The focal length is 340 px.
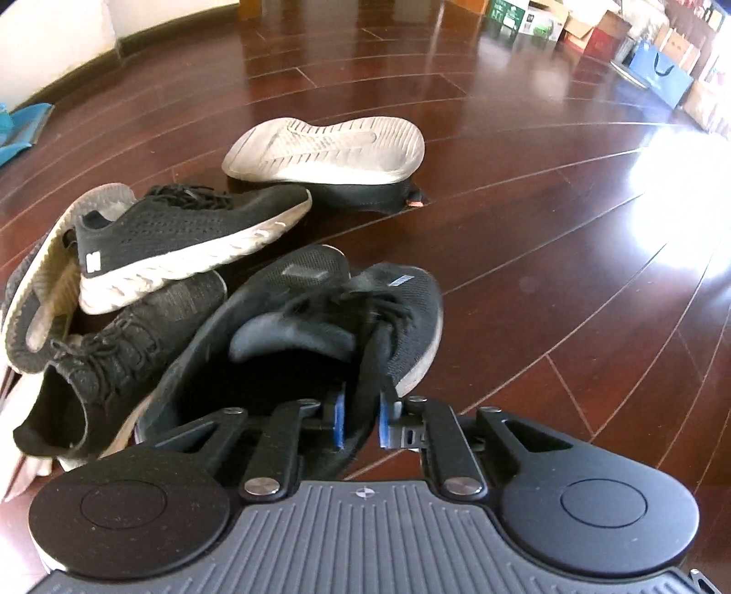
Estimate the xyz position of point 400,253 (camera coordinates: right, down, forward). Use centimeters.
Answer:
(5.1, -6.7, 46.9)

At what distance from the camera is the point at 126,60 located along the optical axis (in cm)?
71.7

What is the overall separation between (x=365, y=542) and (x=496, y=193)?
0.597m

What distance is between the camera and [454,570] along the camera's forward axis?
0.039 m

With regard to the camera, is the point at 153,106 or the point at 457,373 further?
the point at 153,106

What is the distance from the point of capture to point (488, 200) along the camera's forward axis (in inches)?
21.14

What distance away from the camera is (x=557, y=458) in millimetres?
63

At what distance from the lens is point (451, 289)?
17.92 inches

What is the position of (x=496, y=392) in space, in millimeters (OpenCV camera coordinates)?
(168, 113, 401)

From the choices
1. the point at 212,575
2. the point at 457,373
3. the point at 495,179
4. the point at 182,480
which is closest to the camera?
the point at 212,575

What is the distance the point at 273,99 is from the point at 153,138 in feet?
0.848

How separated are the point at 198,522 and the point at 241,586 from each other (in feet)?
0.054

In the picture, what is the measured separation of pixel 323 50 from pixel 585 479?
0.991 meters

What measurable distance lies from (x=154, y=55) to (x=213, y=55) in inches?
10.20

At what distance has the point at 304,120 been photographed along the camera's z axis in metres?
0.576

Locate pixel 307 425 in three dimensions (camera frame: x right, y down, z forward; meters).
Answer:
(-0.016, 0.035, 0.093)

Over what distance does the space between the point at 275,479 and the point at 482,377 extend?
0.388 meters

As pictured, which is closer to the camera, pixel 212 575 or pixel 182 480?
pixel 212 575

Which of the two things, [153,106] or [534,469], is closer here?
[534,469]

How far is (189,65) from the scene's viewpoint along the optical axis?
67.8 cm

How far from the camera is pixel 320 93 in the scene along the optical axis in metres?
0.624

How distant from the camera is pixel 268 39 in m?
0.759

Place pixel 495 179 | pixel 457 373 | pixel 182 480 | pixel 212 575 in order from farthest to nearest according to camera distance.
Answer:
pixel 495 179, pixel 457 373, pixel 182 480, pixel 212 575
